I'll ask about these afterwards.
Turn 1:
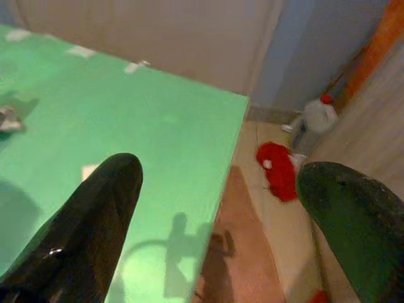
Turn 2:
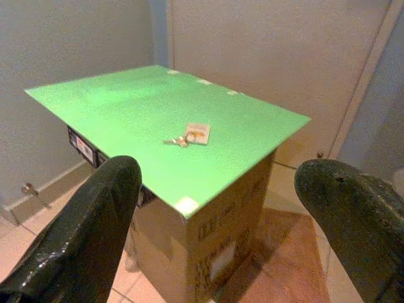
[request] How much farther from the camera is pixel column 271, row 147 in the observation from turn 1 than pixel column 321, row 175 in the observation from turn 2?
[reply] 93.9 cm.
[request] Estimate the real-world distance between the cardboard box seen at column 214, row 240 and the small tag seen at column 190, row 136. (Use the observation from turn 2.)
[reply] 24.8 cm.
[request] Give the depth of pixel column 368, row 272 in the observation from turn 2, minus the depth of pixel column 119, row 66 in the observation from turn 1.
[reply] -43.4 cm.
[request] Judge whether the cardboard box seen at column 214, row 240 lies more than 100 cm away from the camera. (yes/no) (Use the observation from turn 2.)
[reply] No.
